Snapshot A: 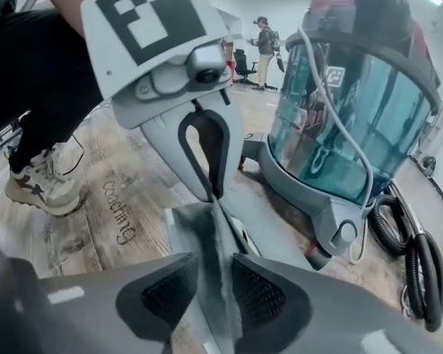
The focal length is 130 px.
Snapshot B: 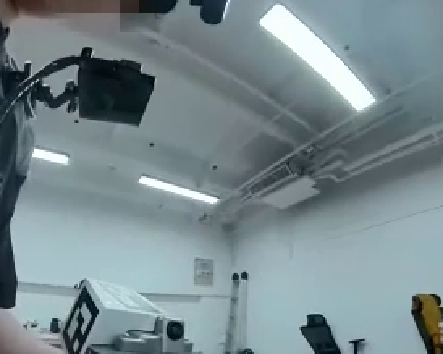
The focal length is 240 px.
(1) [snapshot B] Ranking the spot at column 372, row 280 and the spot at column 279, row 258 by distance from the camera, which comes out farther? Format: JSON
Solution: {"value": "spot at column 279, row 258"}
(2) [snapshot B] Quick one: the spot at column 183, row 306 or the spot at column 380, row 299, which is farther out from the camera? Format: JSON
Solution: {"value": "spot at column 183, row 306"}
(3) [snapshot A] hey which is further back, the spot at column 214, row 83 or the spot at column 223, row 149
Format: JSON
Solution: {"value": "spot at column 223, row 149"}
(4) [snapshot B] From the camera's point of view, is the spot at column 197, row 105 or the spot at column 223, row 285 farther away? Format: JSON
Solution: {"value": "spot at column 223, row 285"}
